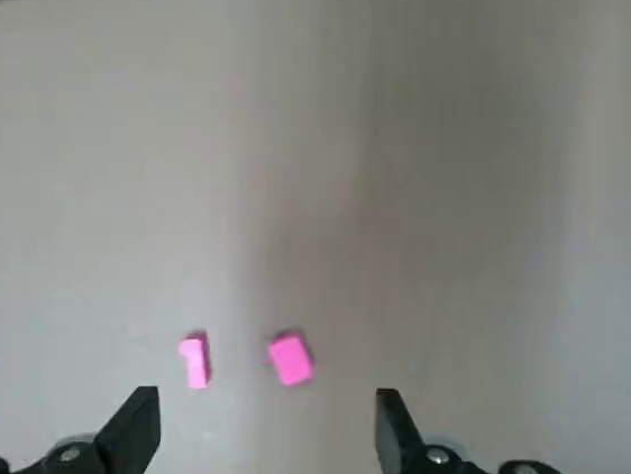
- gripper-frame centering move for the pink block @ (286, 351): right 0.1 centimetres, then down 3.6 centimetres
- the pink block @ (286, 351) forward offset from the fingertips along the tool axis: 15.7 centimetres
